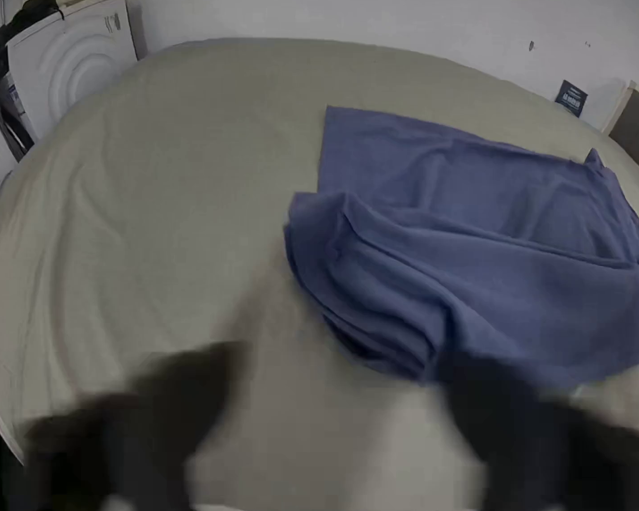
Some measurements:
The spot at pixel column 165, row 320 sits 15.2 cm from the camera.
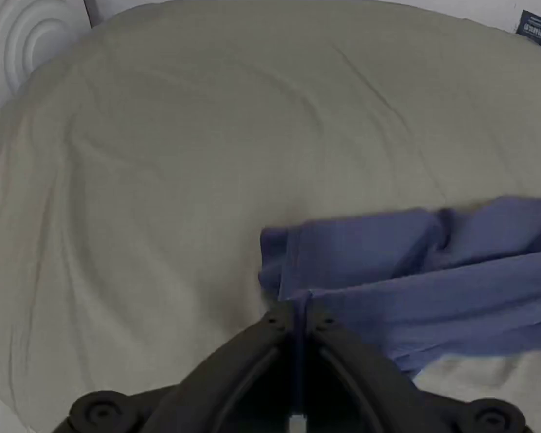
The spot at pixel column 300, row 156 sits 24.9 cm from the camera.
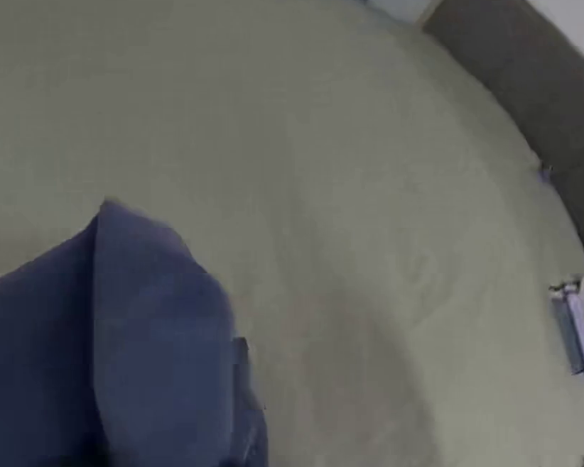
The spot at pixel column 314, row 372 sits 25.1 cm from the camera.
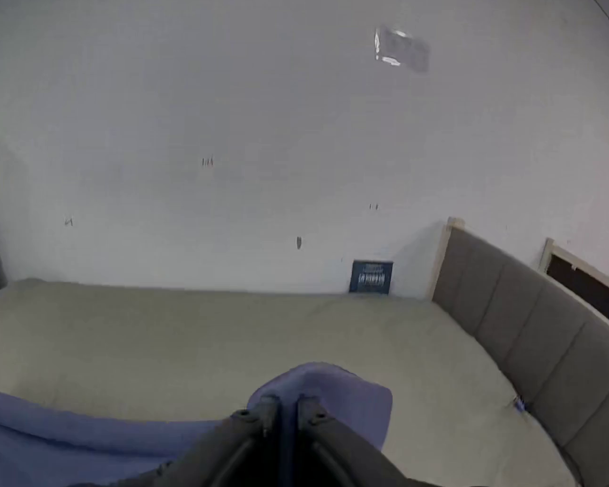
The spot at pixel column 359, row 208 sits 98.2 cm from the camera.
